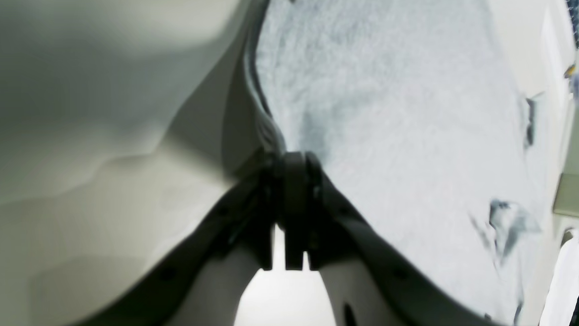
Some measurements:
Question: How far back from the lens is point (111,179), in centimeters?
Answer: 12.9 cm.

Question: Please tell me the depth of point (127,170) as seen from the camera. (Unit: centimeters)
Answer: 13.3 cm.

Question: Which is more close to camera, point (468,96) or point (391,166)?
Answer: Point (391,166).

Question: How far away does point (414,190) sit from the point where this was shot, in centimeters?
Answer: 24.4 cm.

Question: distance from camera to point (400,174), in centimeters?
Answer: 23.1 cm.

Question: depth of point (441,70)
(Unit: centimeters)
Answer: 26.1 cm.

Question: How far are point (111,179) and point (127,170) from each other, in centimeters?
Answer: 0.8 cm.

